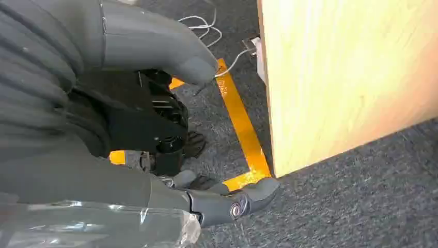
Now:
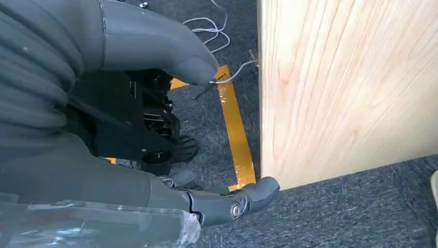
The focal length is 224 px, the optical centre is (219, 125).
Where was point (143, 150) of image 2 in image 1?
[156, 138]
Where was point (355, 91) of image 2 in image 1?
[358, 51]
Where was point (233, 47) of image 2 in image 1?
[225, 40]
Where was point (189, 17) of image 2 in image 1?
[178, 17]
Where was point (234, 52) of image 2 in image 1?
[227, 44]
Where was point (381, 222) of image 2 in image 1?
[399, 188]
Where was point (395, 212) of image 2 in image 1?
[411, 175]
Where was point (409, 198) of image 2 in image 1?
[424, 160]
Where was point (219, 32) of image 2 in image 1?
[210, 27]
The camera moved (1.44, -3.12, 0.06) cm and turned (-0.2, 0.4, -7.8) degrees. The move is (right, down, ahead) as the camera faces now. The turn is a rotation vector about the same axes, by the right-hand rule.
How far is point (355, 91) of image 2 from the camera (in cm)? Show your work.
Match in image 1: (358, 51)
Lens distortion: small
With the camera's turn undone = (358, 51) rotated by (0.2, -0.4, 7.8) degrees = (365, 70)
Parallax in y = 70 - 91 = -21 px
Pixels from centre = 70 - 125 = -55 px
Depth = (focal length * move down - pixels from centre * move ahead) / parallax = (224 * (-3.12) - (-55) * 0.06) / (-21) = (-698.88 - (-3.3)) / (-21) = -695.58 / (-21) = 33.1 cm
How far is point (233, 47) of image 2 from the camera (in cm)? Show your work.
Match in image 1: (225, 40)
Lens distortion: small
With the camera's turn undone = (225, 40) rotated by (0.2, -0.4, 7.8) degrees = (235, 41)
Parallax in y = 41 - 47 = -6 px, too small to triangulate
Estimated depth ~ 109.1 cm
